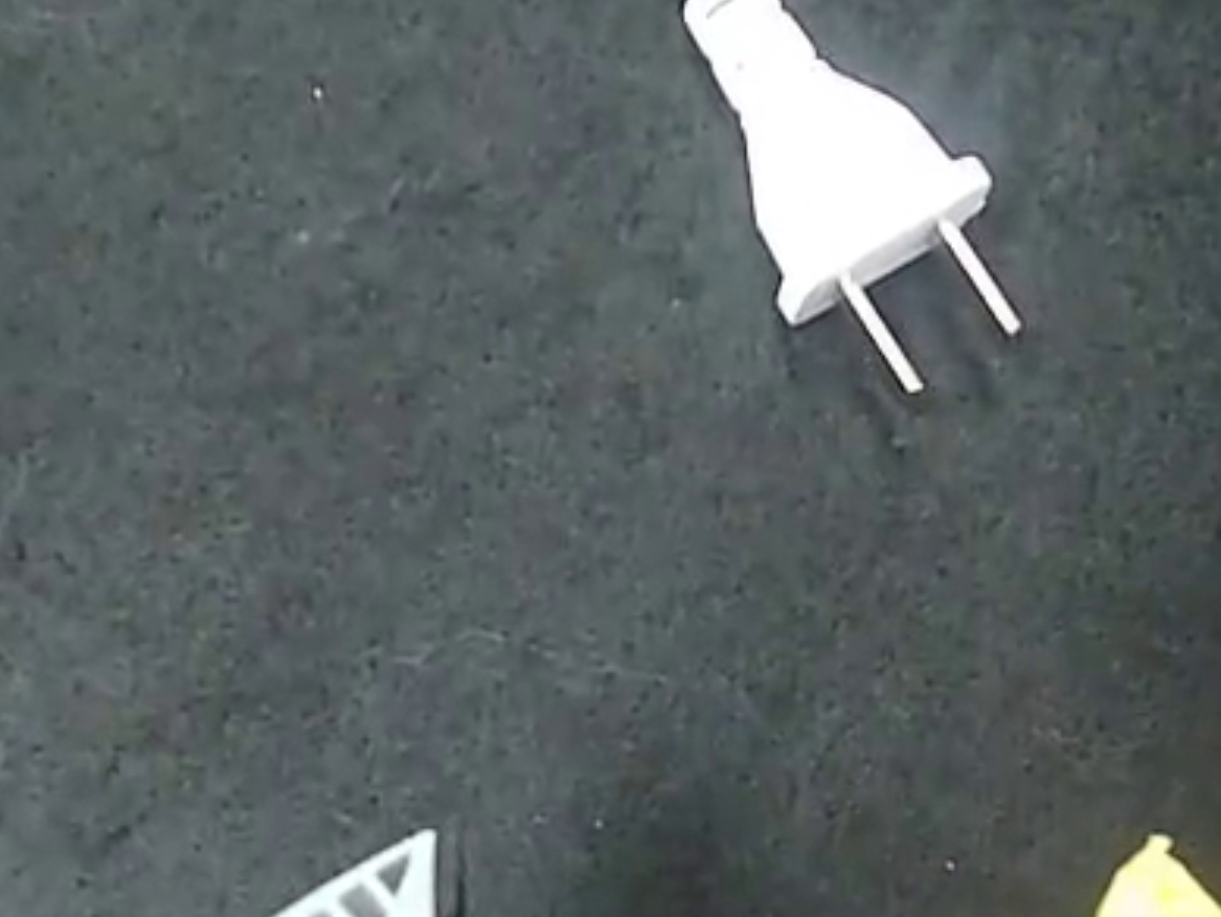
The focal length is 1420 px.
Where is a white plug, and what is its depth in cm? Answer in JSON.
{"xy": [861, 189], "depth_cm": 15.4}
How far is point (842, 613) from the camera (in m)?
0.161
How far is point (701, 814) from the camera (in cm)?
15.9
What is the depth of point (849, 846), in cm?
15.9
